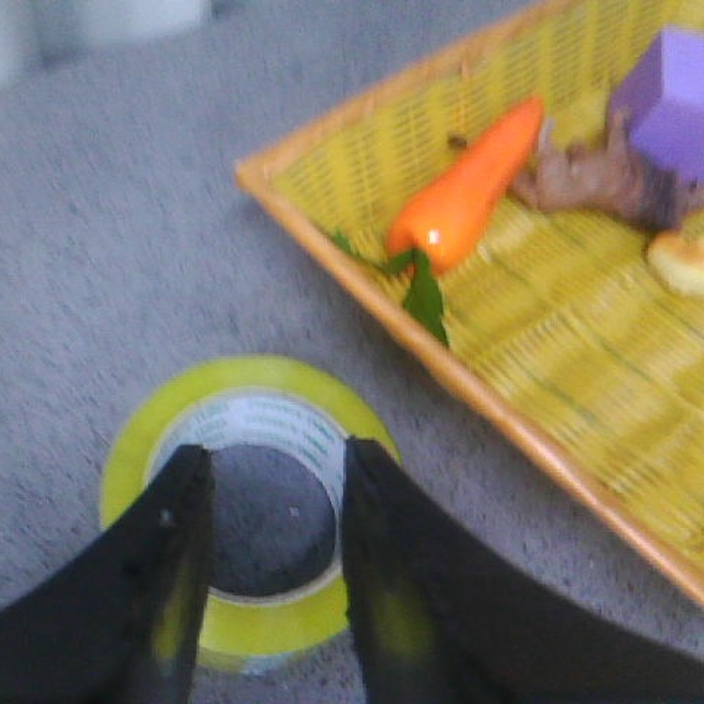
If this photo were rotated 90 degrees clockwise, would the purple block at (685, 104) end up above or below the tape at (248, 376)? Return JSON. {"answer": "below"}
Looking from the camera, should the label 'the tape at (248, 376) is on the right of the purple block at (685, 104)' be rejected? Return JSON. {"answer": "yes"}
